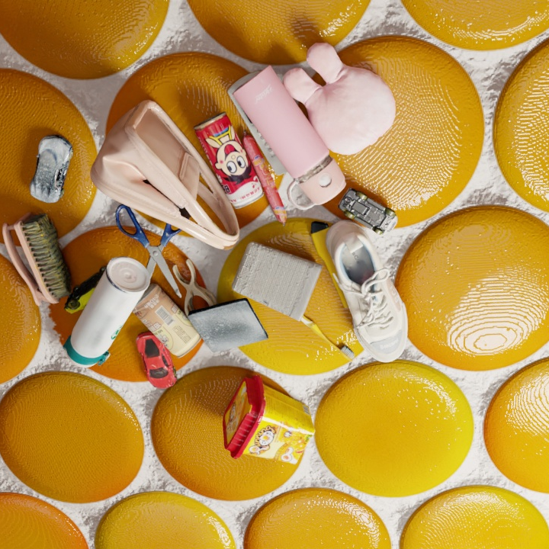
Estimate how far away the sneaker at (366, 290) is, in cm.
105.3
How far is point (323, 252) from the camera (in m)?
1.081
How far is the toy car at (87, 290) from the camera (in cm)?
111.3
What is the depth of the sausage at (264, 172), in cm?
104.6
